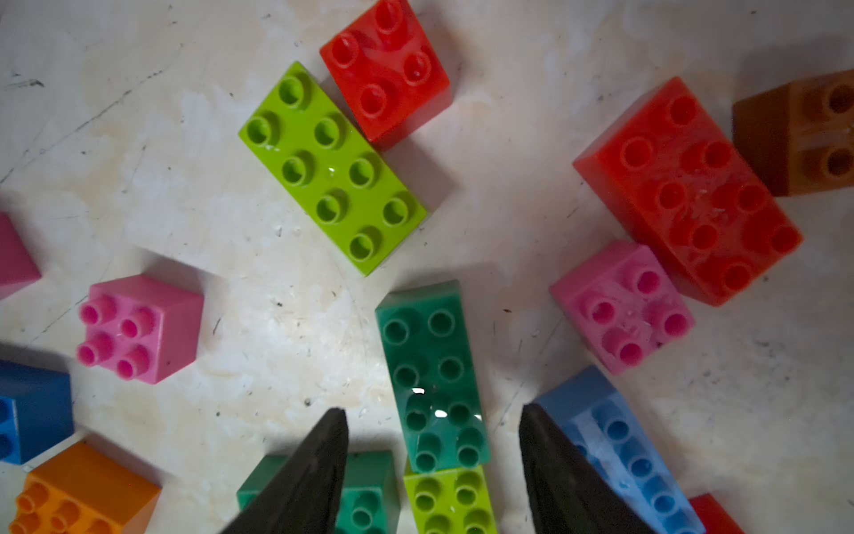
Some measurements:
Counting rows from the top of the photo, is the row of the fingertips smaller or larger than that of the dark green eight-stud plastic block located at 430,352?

larger

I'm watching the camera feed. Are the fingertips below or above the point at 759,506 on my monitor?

above

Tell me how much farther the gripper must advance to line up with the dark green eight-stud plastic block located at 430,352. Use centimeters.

~1.8 centimeters

